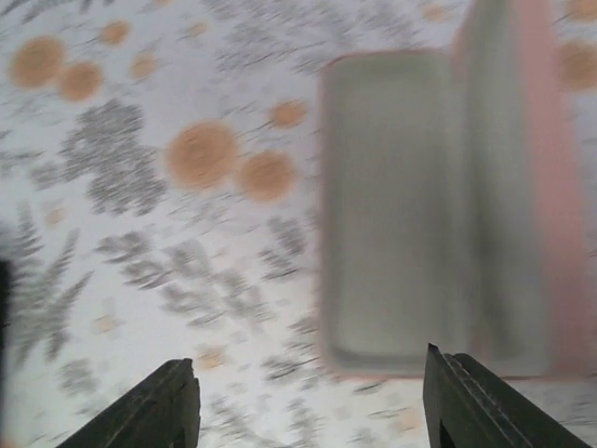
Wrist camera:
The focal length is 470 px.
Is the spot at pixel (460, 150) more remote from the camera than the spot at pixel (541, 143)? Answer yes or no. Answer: yes
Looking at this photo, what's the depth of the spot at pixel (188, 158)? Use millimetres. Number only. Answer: 266
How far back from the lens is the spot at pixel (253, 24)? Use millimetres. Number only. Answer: 286
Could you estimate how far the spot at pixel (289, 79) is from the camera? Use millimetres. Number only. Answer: 268
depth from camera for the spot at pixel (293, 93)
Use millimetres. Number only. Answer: 265
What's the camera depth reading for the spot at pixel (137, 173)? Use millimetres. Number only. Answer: 269
